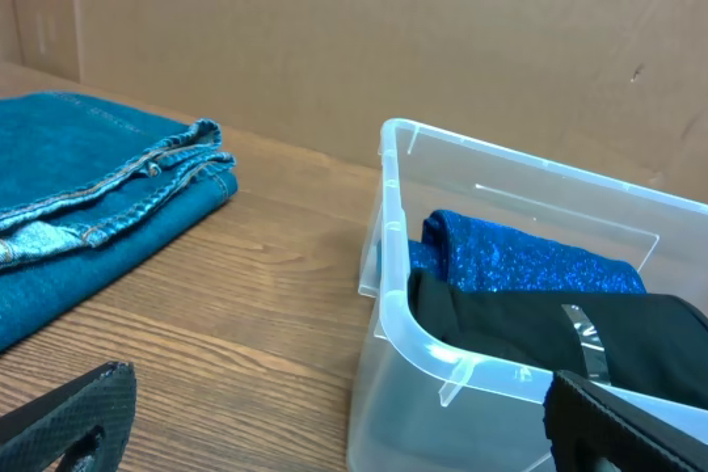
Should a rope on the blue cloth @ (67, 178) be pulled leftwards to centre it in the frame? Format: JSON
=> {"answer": "no"}
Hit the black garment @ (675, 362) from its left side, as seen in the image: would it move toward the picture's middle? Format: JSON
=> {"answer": "no"}
